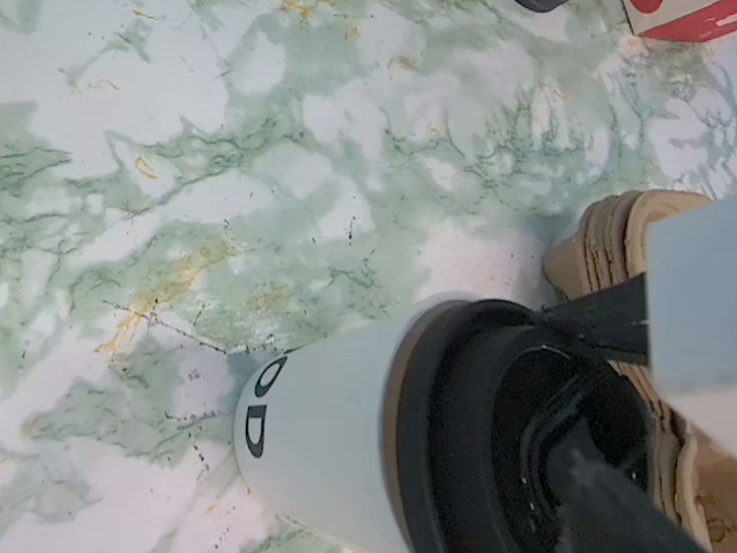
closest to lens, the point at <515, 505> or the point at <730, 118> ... The point at <515, 505>
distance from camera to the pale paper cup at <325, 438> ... 10 in
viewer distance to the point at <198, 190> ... 13 in
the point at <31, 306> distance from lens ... 11 in
